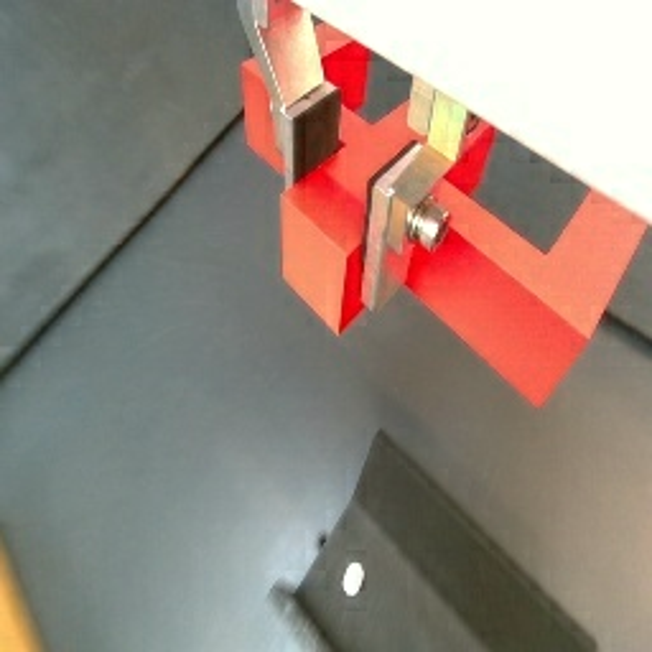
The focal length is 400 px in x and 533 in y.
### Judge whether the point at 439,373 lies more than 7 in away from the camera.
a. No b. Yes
b. Yes

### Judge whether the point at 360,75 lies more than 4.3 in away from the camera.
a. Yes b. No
a. Yes

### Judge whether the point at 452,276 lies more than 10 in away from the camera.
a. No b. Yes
a. No

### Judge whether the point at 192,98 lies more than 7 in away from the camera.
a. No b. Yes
b. Yes

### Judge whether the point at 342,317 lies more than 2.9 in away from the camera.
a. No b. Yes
b. Yes

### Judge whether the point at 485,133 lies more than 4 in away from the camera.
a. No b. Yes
b. Yes

